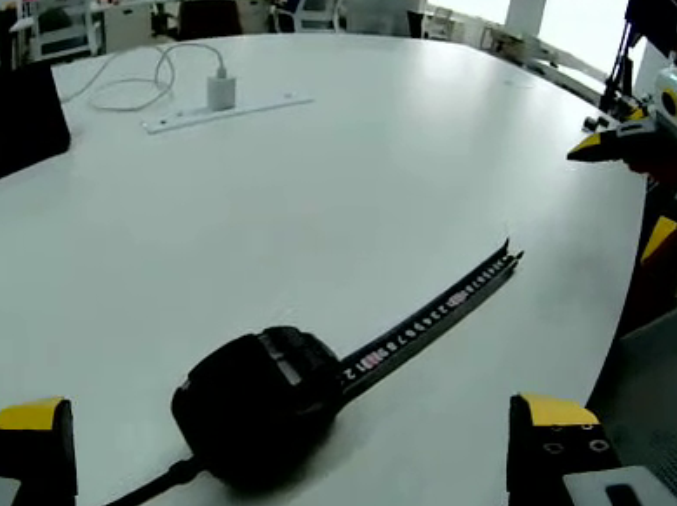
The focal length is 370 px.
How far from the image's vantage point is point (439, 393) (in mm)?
244

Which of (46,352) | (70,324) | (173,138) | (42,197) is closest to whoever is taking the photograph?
(46,352)

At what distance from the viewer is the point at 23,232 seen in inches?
10.78

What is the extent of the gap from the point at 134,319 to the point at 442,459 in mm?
236

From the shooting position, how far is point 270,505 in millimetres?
172

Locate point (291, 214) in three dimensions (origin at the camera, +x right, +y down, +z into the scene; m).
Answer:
(-0.047, -0.038, 0.364)

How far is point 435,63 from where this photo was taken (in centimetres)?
109.1

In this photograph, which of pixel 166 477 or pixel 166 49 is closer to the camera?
pixel 166 477

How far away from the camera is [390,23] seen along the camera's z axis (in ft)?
4.923

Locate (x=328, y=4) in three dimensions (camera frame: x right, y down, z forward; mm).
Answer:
(-52, -2180, 2737)

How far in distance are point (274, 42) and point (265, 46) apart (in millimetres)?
73

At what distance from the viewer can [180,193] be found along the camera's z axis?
1.182ft

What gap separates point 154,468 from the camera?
0.561ft

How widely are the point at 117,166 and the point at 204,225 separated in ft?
0.549

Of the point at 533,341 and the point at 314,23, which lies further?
the point at 314,23

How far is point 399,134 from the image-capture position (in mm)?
558

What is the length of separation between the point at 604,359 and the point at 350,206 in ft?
1.026

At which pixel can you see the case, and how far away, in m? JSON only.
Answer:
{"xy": [261, 399], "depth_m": 0.142}
